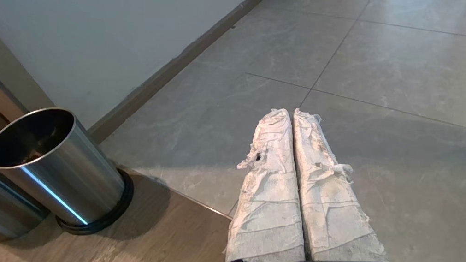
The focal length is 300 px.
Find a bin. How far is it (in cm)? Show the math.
Position in the image: (91, 191)
Opposite edges: (13, 122), (119, 216)
Apparent size = √((119 − 13)² + (216 − 122)²) = 142 px
Actual size ≈ 36.1 cm
Distance = focal length × actual size / apparent size = 300 × 36.1 / 142 = 76.3 cm
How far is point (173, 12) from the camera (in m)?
1.219
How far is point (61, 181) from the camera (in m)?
0.708
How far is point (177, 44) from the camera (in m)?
1.291
